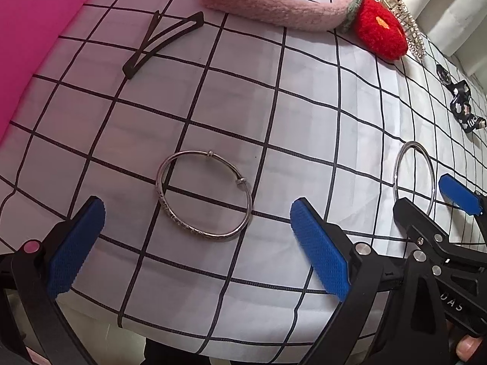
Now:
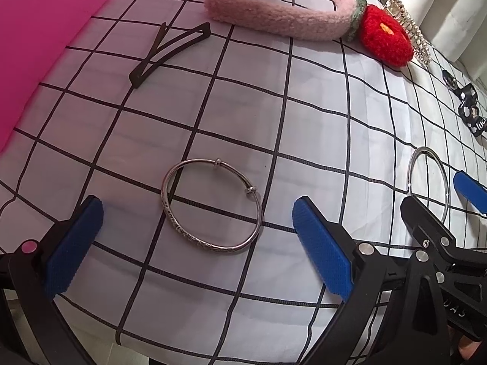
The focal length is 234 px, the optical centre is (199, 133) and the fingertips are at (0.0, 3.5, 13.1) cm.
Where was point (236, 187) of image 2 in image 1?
[227, 178]
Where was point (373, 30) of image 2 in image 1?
[369, 24]
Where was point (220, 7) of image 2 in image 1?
out of view
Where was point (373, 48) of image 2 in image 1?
[367, 40]
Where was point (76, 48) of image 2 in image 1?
[69, 37]
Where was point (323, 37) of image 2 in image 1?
[318, 27]
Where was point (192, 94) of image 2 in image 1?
[185, 85]
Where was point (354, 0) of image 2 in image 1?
out of view
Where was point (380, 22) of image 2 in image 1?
[376, 16]
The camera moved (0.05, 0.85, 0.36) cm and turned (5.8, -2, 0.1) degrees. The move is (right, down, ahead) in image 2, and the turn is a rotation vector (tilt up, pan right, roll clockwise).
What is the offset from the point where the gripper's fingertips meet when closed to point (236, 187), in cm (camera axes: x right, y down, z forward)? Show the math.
Same point in image 1: (227, 178)
Lens distortion: small
With the camera's turn undone = (227, 178) rotated by (-5.8, 2, -0.1) degrees = (236, 203)
Parallax in y = 203 - 187 = 16 px
Pixels from centre = 203 - 133 = 70 px
Depth = (focal length * move down - pixels from centre * move ahead) / parallax = (234 * 0.85 - 70 * 0.36) / 16 = (198.9 - 25.2) / 16 = 173.7 / 16 = 10.9 cm
Right of the camera = (x - centre x) * depth / focal length = (236 - 199) * 10.9 / 234 = 1.7 cm
Down from the camera = (y - centre y) * depth / focal length = (187 - 133) * 10.9 / 234 = 2.5 cm
From the fingertips = (right, down, depth) - fingertips = (1.7, 2.5, 10.9) - (0.0, 3.5, 13.1) = (1.7, -1.0, -2.2) cm
If I closed now, would that point be between the fingertips? maybe
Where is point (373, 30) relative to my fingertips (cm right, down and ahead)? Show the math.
Same point in image 1: (369, 24)
Lens distortion: too large to triangulate
Depth ≈ 14.0 cm
Right of the camera ≈ 14.6 cm
Down from the camera ≈ -8.6 cm
From the fingertips = (right, down, depth) - fingertips = (14.6, -8.6, 14.0) - (0.0, 3.5, 13.1) = (14.6, -12.1, 0.9) cm
If I closed now, would that point be between the fingertips? no
